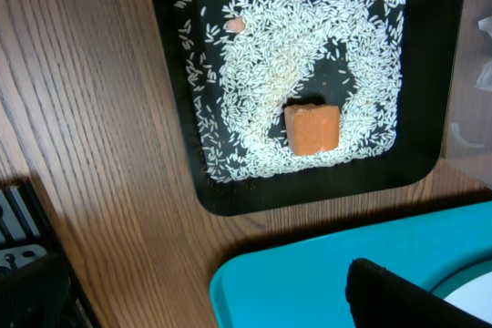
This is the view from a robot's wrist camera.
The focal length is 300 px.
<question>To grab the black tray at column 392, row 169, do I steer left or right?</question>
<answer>The answer is right.</answer>
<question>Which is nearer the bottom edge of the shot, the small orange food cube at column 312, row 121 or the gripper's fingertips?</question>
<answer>The gripper's fingertips are closer to the bottom edge than the small orange food cube at column 312, row 121.</answer>
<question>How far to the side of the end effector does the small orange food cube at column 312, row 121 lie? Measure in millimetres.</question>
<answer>Roughly 79 millimetres to the right.</answer>
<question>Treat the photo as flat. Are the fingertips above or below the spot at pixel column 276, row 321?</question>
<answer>In the photo, the fingertips are above the spot at pixel column 276, row 321.</answer>
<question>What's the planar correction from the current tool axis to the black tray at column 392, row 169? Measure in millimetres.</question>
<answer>Move the gripper 165 millimetres to the right and 47 millimetres down.</answer>
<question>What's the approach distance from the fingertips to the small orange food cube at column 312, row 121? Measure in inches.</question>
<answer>Approximately 5.7 inches.</answer>
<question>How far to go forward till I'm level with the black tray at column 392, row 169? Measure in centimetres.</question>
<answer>I'd say 16.4 centimetres.</answer>
